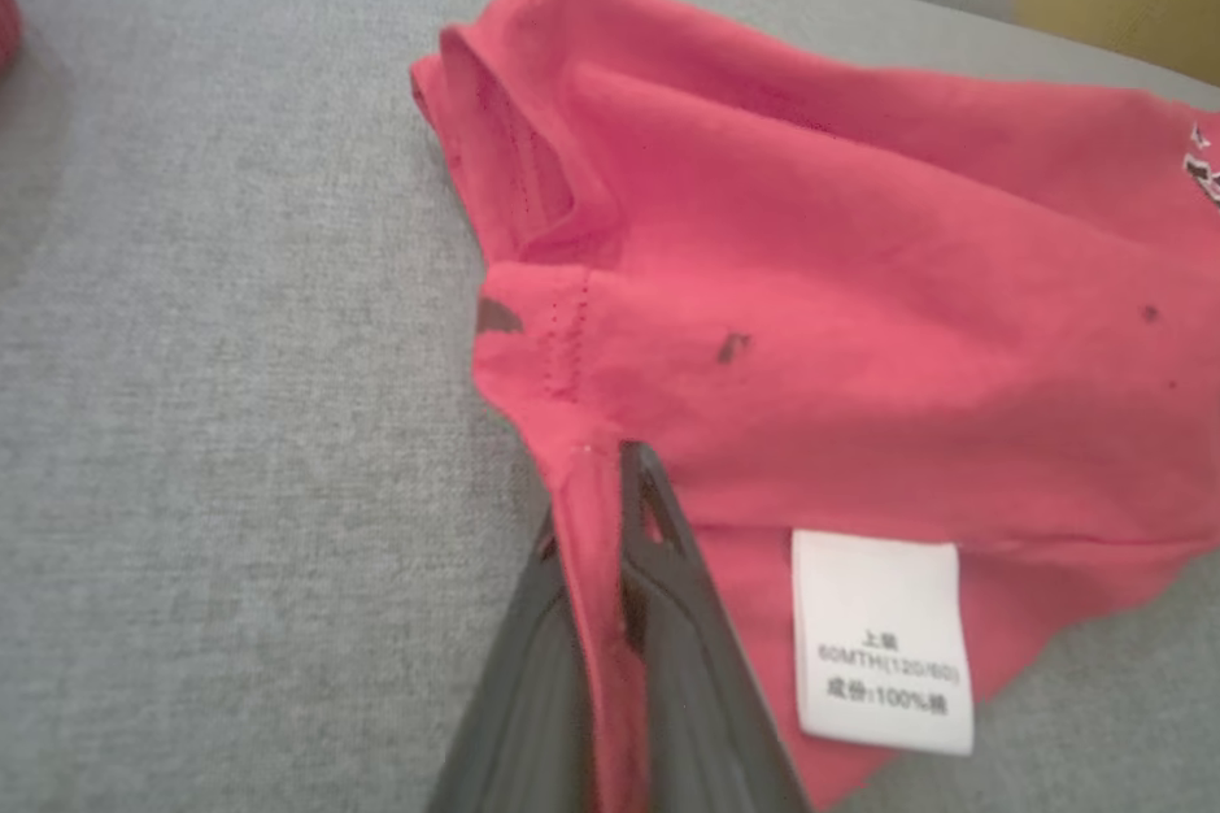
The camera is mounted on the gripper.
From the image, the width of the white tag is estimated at 2.7 centimeters.
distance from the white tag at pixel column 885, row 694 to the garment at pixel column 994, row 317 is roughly 6.1 centimeters
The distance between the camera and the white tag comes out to 9.2 centimeters.
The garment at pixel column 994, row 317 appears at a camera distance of 10.0 centimeters.
